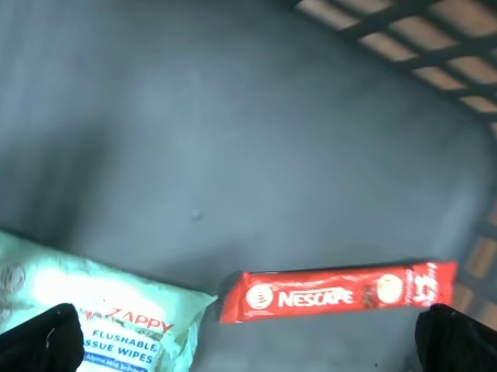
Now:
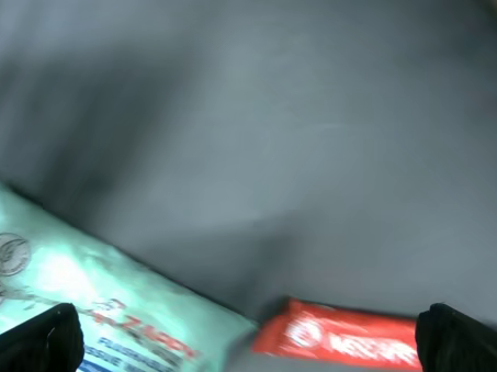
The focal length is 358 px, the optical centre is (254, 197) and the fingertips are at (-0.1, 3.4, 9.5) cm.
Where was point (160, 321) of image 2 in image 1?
[137, 307]
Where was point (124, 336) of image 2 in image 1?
[112, 324]
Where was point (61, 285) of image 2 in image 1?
[54, 293]
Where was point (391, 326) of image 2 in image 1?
[330, 278]
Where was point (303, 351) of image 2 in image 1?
[261, 312]
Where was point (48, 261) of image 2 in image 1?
[40, 277]
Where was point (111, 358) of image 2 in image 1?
[105, 345]
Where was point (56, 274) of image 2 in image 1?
[48, 285]
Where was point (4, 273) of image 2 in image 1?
[8, 292]
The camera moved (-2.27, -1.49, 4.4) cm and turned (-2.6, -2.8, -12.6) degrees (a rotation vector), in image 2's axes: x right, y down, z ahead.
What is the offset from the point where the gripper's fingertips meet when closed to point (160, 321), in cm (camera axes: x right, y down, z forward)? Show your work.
Same point in image 1: (137, 307)
Lens distortion: small
Without the rotation = (137, 307) rotated by (2.6, 2.8, 12.6) degrees = (138, 263)
Shift in y = 263 - 321 = -58 px
Pixels from centre = 263 - 197 = 66 px
Depth = (focal length × move down - pixels from centre × move ahead) / shift = (358 × (-1.49) - 66 × 4.4) / (-58) = (-533.42 - 290.4) / (-58) = -823.82 / (-58) = 14.2 cm
Right of the camera = (x - centre x) × depth / focal length = (160 - 254) × 14.2 / 358 = -3.7 cm
Down from the camera = (y - centre y) × depth / focal length = (321 - 197) × 14.2 / 358 = 4.9 cm
From the fingertips = (right, down, depth) - fingertips = (-3.7, 4.9, 14.2) - (-0.1, 3.4, 9.5) = (-3.6, 1.5, 4.7) cm
If I closed now, would that point be between the fingertips? no
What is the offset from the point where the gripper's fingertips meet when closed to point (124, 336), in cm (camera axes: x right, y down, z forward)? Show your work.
Same point in image 1: (112, 324)
Lens distortion: small
Without the rotation = (112, 324) rotated by (2.6, 2.8, 12.6) degrees = (112, 273)
Shift in y = 273 - 336 = -63 px
Pixels from centre = 273 - 197 = 76 px
Depth = (focal length × move down - pixels from centre × move ahead) / shift = (358 × (-1.49) - 76 × 4.4) / (-63) = (-533.42 - 334.4) / (-63) = -867.82 / (-63) = 13.8 cm
Right of the camera = (x - centre x) × depth / focal length = (124 - 254) × 13.8 / 358 = -5.0 cm
Down from the camera = (y - centre y) × depth / focal length = (336 - 197) × 13.8 / 358 = 5.4 cm
From the fingertips = (right, down, depth) - fingertips = (-5.0, 5.4, 13.8) - (-0.1, 3.4, 9.5) = (-4.9, 2.0, 4.3) cm
If I closed now, would that point be between the fingertips? no
